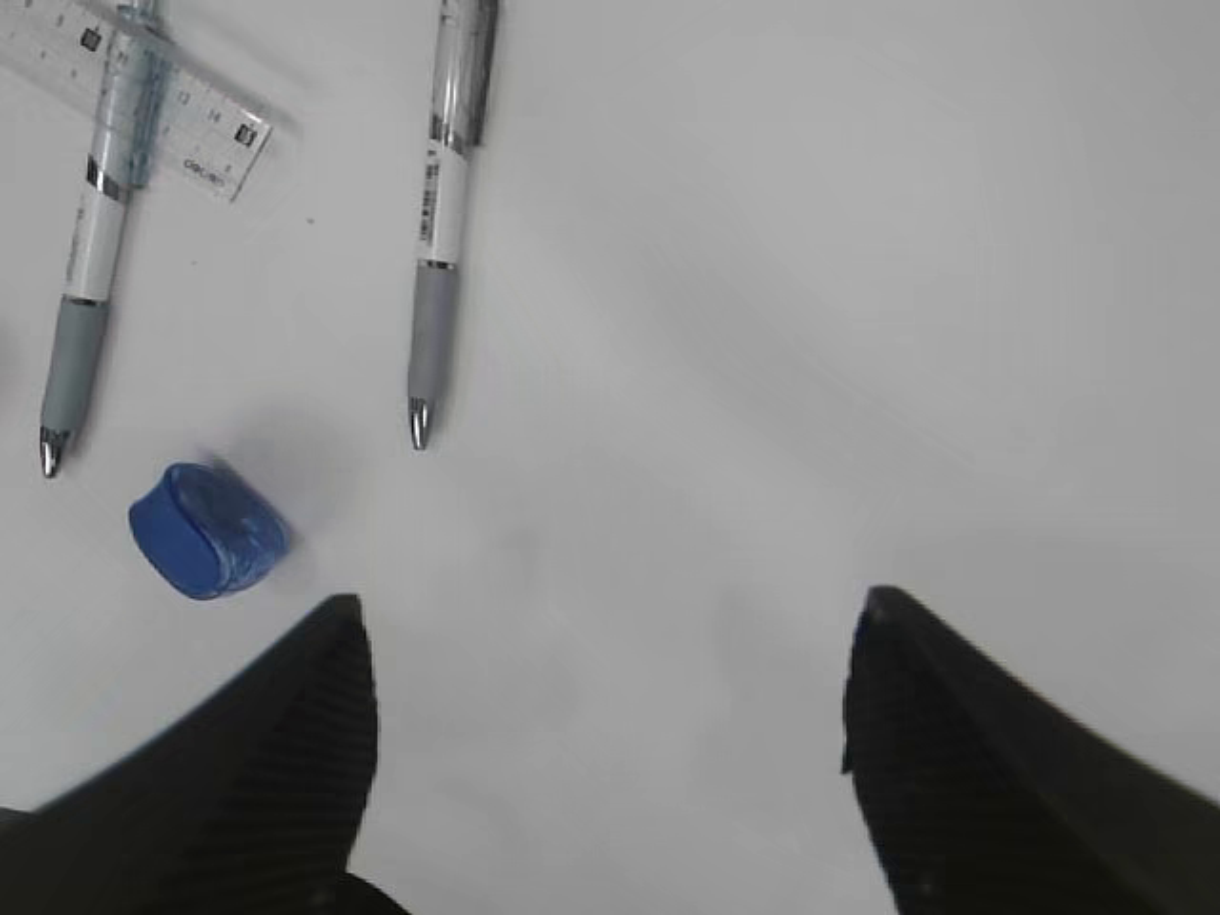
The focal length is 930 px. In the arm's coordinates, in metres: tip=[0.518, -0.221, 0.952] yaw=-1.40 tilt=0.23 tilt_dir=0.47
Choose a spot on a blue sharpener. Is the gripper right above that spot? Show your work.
Blue sharpener: pixel (206, 532)
Spot straight below the gripper: (631, 396)
Error right in the image ≈ -0.114 m
Error up in the image ≈ -0.033 m
Image right, in the arm's axes = (cos(yaw), sin(yaw)) = (cos(-1.40), sin(-1.40)) = (0.170, -0.985)
Image up, in the arm's axes = (-sin(yaw), cos(yaw)) = (0.985, 0.170)
Move = error right · image right + error up · image up = -0.114 · (0.170, -0.985) + (-0.033) · (0.985, 0.170) = (-0.052, 0.107) m
Target = tip + move = (0.518, -0.221) + (-0.052, 0.107) = (0.466, -0.114) m
Length of the move = √((-0.052)² + 0.107²) = 0.119 m
Lined up (within 0.02 m)? 0.119 ≥ 0.02, so no
